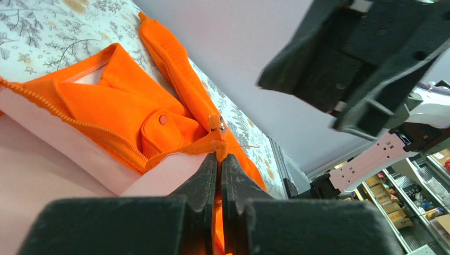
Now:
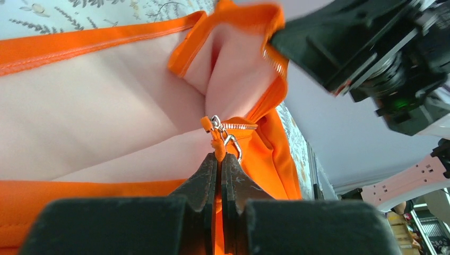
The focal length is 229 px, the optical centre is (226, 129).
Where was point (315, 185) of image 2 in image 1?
[285, 179]
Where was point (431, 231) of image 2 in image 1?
[403, 182]
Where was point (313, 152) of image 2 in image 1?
[278, 146]
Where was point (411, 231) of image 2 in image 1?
[387, 187]
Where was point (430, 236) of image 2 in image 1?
[404, 187]
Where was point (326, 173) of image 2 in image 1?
[295, 163]
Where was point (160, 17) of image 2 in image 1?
[65, 62]
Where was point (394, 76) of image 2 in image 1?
hidden
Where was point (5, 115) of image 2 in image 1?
out of view
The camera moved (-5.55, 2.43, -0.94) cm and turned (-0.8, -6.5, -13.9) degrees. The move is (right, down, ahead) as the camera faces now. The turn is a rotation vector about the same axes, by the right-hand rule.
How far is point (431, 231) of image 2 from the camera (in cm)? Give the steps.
Same point in image 1: (403, 182)
Lens distortion: small
Corrected for the turn = (403, 182) rotated by (0.8, 6.5, 13.9) degrees = (427, 232)
Disparity in x = 427 - 431 = -4 px, too small to triangulate
Depth ≈ 331.4 cm
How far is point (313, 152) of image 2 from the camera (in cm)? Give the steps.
Same point in image 1: (278, 146)
Lens distortion: small
Corrected for the turn = (278, 146) rotated by (0.8, 6.5, 13.9) degrees = (300, 159)
Disparity in x = 300 - 313 = -13 px
Pixels from centre = 300 - 226 = 74 px
Depth = (focal length * move right - pixels from centre * move ahead) / disparity = (229 * (-5.55) - 74 * (-0.94)) / (-13) = (-1270.95 - (-69.56)) / (-13) = -1201.39 / (-13) = 92.4 cm
